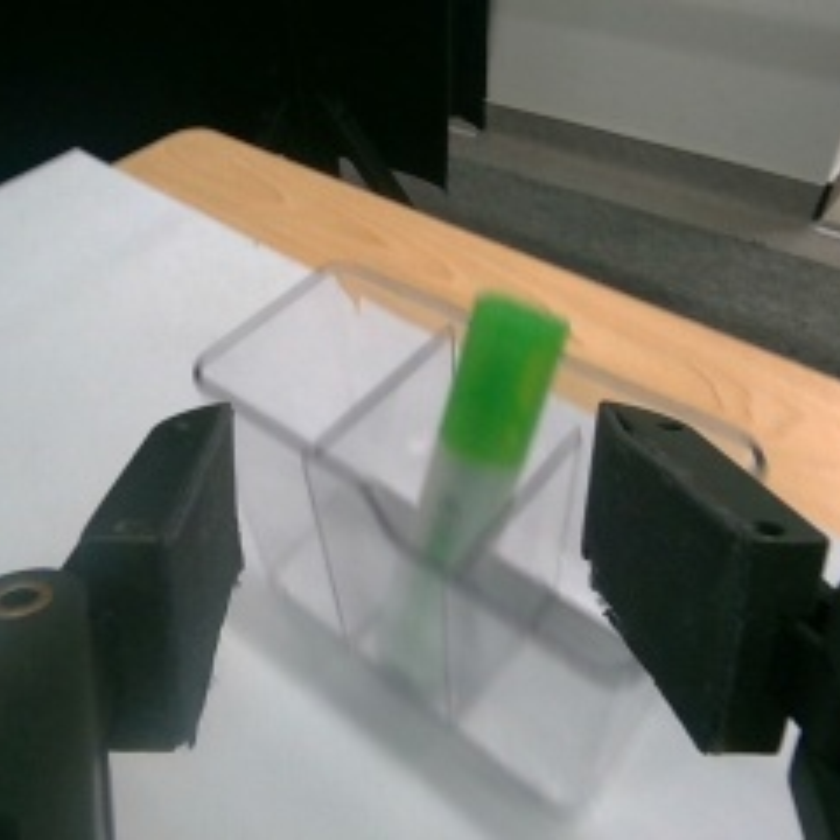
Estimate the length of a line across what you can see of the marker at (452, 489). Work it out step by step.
True size ≈ 2.2 cm
Edges: (424, 480), (504, 507)
Size in the image = √((504 − 424)² + (507 − 480)²) = 84 px
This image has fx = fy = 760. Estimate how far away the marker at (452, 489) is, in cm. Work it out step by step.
Depth = focal length × true size / size in the image = 760 × 2.2 / 84 = 19.9 cm
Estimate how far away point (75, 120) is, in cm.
111.6
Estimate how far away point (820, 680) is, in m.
0.069
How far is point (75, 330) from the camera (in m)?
0.389
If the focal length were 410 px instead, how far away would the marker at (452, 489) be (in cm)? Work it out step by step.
Depth = focal length × true size / size in the image = 410 × 2.2 / 84 = 10.7 cm
